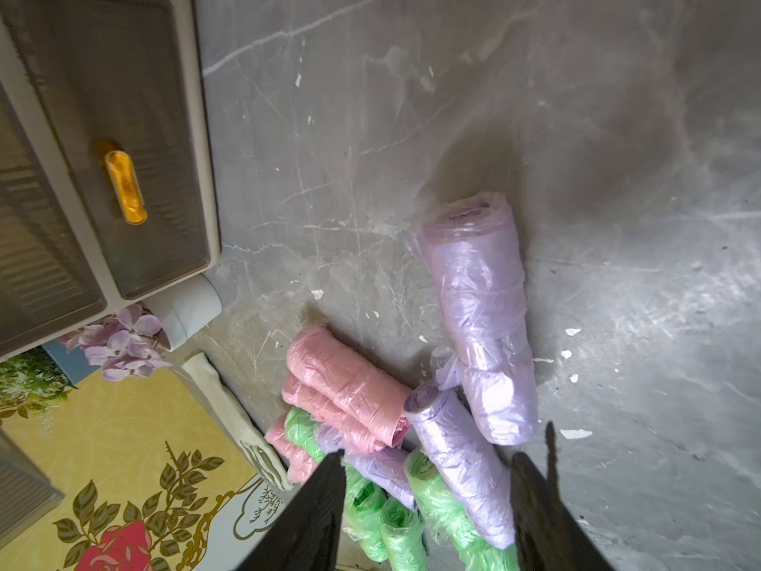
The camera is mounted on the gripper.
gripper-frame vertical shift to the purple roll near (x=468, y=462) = down: 83 millimeters
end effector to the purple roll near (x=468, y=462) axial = 64 millimeters
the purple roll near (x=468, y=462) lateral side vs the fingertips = right
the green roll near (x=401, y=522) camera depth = 309 millimeters
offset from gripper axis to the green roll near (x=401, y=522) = left: 19 millimeters / down: 239 millimeters
